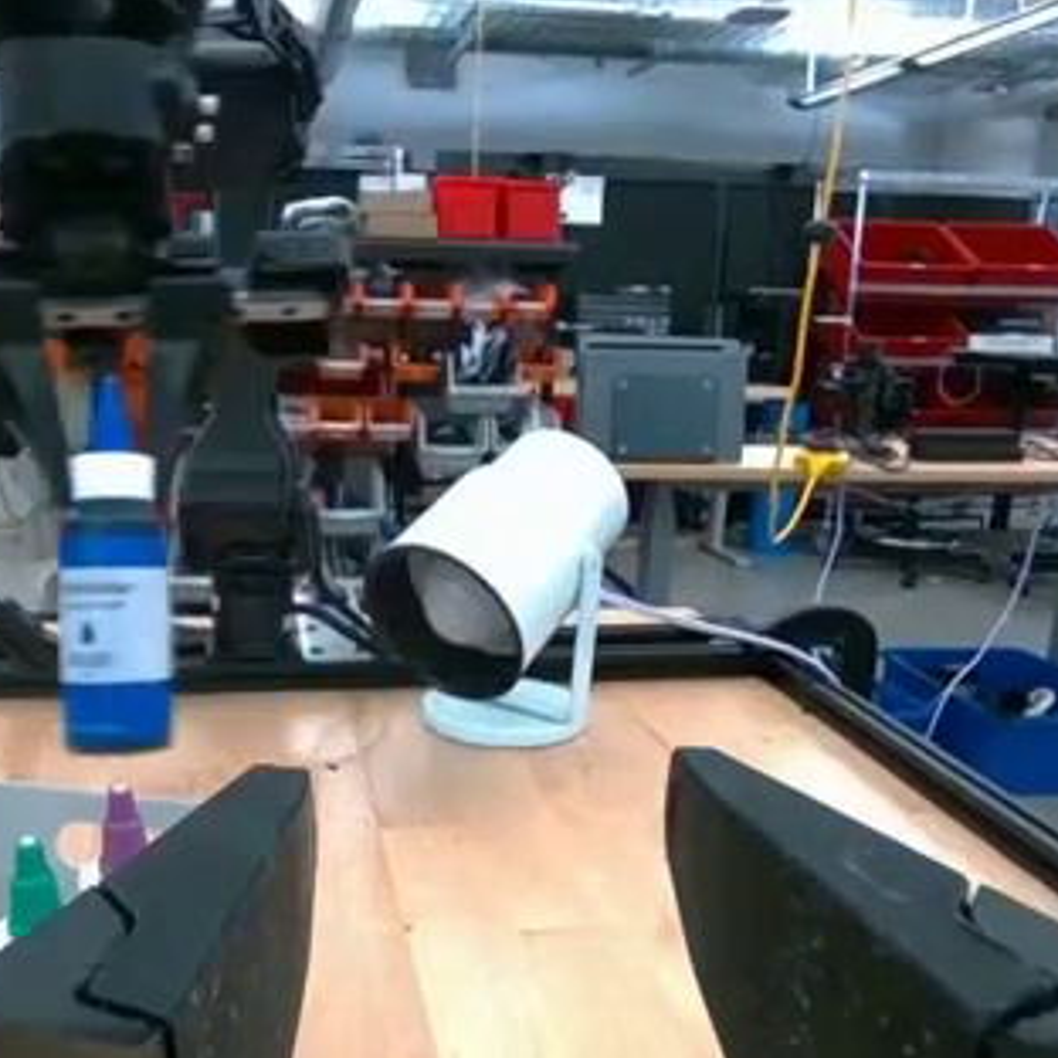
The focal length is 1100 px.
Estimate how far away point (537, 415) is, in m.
2.133
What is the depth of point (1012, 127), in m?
4.518
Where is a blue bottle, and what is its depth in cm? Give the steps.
Pixel: (116, 561)
Endpoints: (115, 378), (115, 751)
Span in the image = 751 - 378 = 373 px
Actual span ≈ 11.5 cm
Distance from the camera = focal length × actual span / span in the image = 1100 × 11.5 / 373 = 33.9 cm
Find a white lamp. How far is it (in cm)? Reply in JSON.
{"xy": [486, 574], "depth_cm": 55.9}
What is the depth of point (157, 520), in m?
0.335
